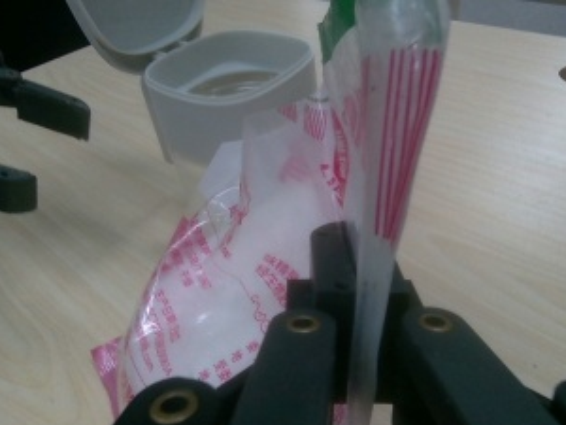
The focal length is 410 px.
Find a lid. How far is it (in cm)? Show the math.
Location: (134, 29)
Opposite edges: (87, 36), (195, 36)
Span in pixels = 195 - 87 = 108 px
True span: about 5.7 cm
Depth = focal length * true span / span in pixels = 410 * 5.7 / 108 = 21.6 cm
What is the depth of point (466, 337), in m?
0.065
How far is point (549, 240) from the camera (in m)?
0.236
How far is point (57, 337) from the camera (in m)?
0.219
